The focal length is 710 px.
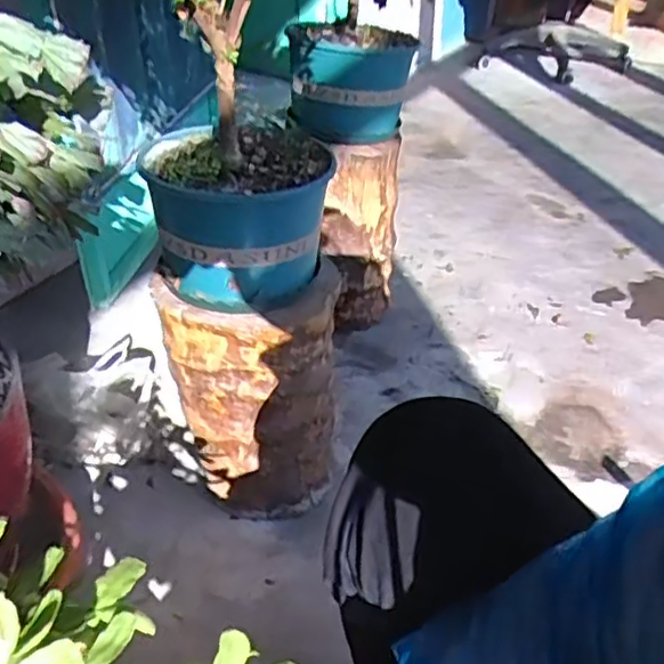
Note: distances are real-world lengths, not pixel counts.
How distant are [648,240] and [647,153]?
57.1 centimetres

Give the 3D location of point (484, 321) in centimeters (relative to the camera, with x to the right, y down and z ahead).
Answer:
(27.7, -2.0, 129.4)

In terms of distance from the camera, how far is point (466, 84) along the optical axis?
251.3cm

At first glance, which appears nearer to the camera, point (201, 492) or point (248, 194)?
point (248, 194)

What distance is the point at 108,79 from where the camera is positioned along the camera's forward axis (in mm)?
1104

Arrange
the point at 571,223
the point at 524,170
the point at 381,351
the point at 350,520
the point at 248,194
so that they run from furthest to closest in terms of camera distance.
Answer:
the point at 524,170, the point at 571,223, the point at 381,351, the point at 248,194, the point at 350,520

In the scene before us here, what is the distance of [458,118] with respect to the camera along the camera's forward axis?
7.136 ft

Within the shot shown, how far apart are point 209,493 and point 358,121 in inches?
23.10

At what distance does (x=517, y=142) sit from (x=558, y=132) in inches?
4.77

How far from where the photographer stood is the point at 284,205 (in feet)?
2.287

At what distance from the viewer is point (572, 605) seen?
0.321 m

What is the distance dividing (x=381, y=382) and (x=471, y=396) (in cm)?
15.2

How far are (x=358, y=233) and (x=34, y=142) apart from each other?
64.4 cm

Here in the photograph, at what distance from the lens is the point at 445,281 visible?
140.6cm

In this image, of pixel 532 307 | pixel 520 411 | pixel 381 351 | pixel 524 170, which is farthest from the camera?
pixel 524 170

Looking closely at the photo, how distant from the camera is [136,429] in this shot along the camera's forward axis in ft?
3.264

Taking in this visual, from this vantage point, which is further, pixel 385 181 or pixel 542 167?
pixel 542 167

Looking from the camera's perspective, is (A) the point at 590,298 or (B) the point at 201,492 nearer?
(B) the point at 201,492

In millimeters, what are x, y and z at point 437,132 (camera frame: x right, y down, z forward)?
(303, -571, 2039)

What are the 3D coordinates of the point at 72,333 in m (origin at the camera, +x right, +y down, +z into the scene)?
(-0.499, 0.003, 1.367)

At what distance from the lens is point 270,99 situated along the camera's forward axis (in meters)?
2.113

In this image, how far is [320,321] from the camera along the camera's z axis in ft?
2.609

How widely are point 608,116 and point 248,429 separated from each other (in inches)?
74.23
